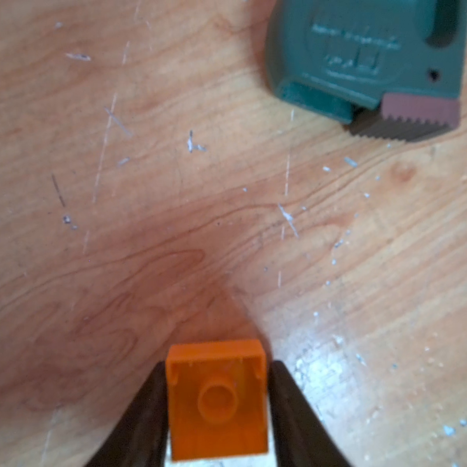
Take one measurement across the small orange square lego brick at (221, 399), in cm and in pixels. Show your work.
Physical size ≈ 3.0 cm
Edges: (168, 402), (266, 397)
Apparent size = sqrt((266 - 168)^2 + (402 - 397)^2) = 98 px
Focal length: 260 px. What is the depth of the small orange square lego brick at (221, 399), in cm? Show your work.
Distance from the camera = focal length * physical size / apparent size = 260 * 3.0 / 98 = 8.0 cm
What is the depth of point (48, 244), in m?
0.092
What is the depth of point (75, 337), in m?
0.093
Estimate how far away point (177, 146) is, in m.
0.093
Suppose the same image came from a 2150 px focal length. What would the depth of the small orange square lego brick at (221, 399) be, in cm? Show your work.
Distance from the camera = focal length * physical size / apparent size = 2150 * 3.0 / 98 = 65.8 cm
